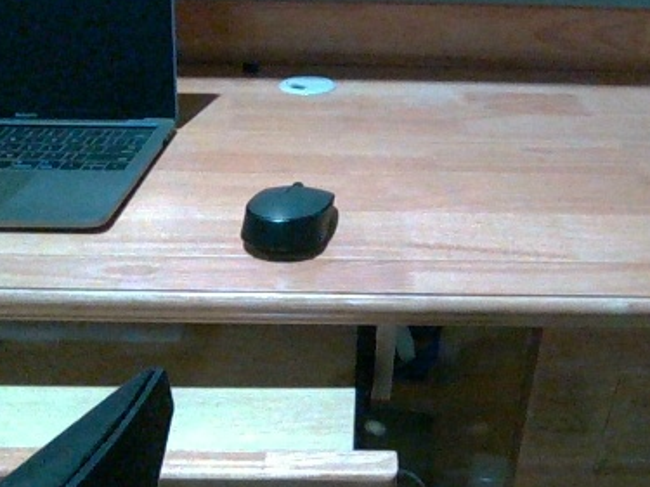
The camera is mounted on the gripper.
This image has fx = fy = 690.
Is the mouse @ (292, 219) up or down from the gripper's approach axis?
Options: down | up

down

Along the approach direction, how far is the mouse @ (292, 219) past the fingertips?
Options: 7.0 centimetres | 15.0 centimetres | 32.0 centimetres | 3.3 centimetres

32.0 centimetres

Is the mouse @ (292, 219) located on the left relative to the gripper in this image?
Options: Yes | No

Yes

